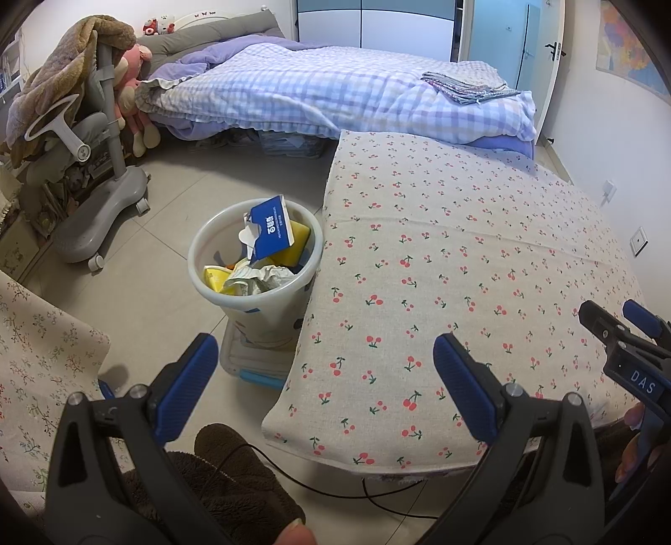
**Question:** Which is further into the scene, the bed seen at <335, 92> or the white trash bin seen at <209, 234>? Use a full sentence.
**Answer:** Comparing the white trash bin seen at <209, 234> and the bed seen at <335, 92>, the more distant object is the bed.

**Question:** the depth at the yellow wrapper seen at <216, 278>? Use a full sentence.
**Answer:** The depth of the yellow wrapper seen at <216, 278> is 12.1 inches.

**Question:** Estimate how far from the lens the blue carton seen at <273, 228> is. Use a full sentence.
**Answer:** Measured from the camera, the blue carton seen at <273, 228> is 12.8 inches away.

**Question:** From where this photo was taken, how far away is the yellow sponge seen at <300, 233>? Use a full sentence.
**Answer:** The estimated depth of the yellow sponge seen at <300, 233> from the camera is 13.2 inches.

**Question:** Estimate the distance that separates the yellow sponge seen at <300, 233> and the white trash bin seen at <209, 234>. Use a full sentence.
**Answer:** The vector from the yellow sponge seen at <300, 233> to the white trash bin seen at <209, 234> has a length of 5.6 inches.

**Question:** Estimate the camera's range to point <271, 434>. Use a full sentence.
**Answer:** The range from the camera to point <271, 434> is 7.8 inches.

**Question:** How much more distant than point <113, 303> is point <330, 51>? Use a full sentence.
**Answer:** Compared with point <113, 303>, point <330, 51> is farther from the lens by 23.7 inches.

